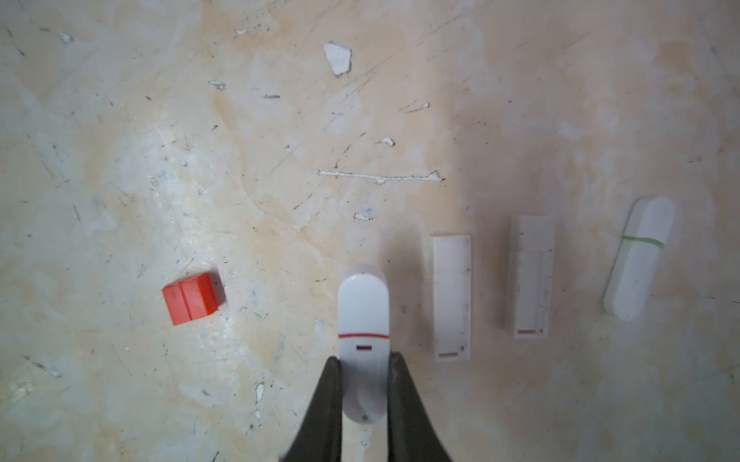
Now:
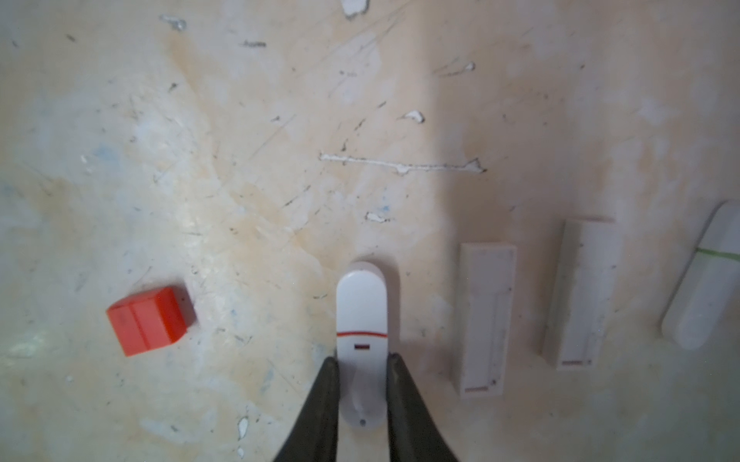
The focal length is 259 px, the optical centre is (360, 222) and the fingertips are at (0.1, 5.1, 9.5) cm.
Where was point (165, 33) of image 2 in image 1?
[211, 92]
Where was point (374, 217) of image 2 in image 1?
[360, 216]
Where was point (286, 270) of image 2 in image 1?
[294, 259]
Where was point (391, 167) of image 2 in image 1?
[372, 178]
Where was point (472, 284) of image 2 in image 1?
[437, 266]
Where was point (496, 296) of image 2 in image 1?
[457, 275]
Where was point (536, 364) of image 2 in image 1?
[498, 334]
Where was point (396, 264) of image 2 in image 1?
[379, 253]
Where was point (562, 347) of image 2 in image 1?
[516, 318]
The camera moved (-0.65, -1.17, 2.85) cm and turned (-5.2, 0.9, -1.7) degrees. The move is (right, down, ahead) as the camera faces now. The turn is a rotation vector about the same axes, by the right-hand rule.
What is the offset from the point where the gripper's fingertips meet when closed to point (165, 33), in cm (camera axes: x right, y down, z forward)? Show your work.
Match in image 1: (211, 92)
Lens distortion: small
Corrected for the turn = (211, 92) rotated by (5.2, -0.9, 1.7) degrees = (202, 55)
Disparity in x = 202 - 165 = 37 px
Pixels from centre = 202 - 360 = -158 px
Depth = (focal length * move right - pixels from centre * move ahead) / disparity = (259 * (-0.65) - (-158) * 2.85) / 37 = (-168.35 - (-450.3)) / 37 = 281.95 / 37 = 7.6 cm
Right of the camera ~ -5.8 cm
Down from the camera ~ -5.2 cm
From the fingertips = (right, down, depth) - fingertips = (-5.8, -5.2, 7.6) - (0.1, 5.1, 9.5) = (-5.9, -10.3, -1.9) cm
Between the fingers? no
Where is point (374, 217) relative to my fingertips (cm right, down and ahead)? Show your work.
Match in image 1: (360, 216)
Lens distortion: small
Corrected for the turn = (360, 216) rotated by (5.2, -0.9, 1.7) degrees = (356, 192)
Disparity in y = 192 - 217 = -25 px
Pixels from centre = 192 - 222 = -30 px
Depth = (focal length * move down - pixels from centre * move ahead) / disparity = (259 * (-1.17) - (-30) * 2.85) / (-25) = (-303.03 - (-85.5)) / (-25) = -217.53 / (-25) = 8.7 cm
Right of the camera = (x - centre x) * depth / focal length = (374 - 360) * 8.7 / 259 = 0.5 cm
Down from the camera = (y - centre y) * depth / focal length = (217 - 222) * 8.7 / 259 = -0.2 cm
From the fingertips = (right, down, depth) - fingertips = (0.5, -0.2, 8.7) - (0.1, 5.1, 9.5) = (0.4, -5.3, -0.8) cm
Between the fingers? no
